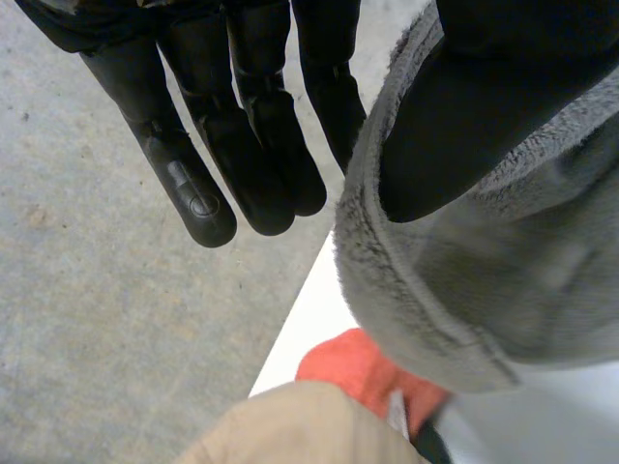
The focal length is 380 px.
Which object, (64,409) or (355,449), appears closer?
(355,449)

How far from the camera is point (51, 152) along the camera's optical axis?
0.54 metres

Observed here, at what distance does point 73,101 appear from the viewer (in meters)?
0.55

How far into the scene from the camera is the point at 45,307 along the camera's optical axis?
0.54 m

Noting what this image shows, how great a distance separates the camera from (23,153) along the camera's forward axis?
0.53 meters

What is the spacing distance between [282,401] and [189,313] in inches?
12.52

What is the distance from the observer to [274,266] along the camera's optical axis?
2.193 feet

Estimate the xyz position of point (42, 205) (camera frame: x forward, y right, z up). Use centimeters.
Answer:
(53.6, -38.3, 4.3)

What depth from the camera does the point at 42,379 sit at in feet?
1.76

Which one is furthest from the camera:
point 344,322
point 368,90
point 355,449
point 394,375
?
point 368,90

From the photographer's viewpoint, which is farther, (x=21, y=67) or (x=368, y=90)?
(x=368, y=90)

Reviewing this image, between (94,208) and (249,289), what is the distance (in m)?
0.27

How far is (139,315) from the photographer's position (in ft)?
1.92

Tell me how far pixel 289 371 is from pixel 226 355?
135mm

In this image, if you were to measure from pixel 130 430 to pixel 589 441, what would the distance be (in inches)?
23.60

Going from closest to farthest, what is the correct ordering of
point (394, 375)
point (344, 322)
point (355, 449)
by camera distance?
1. point (355, 449)
2. point (394, 375)
3. point (344, 322)

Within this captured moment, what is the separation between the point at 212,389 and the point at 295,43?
2.029 ft

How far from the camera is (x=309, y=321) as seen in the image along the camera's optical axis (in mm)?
588

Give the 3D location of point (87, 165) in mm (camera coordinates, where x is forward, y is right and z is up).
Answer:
(558, -330, 103)

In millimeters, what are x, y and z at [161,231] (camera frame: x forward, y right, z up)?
(597, -236, 6)

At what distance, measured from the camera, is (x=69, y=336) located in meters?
0.55

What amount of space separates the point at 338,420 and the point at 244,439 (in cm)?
12.7
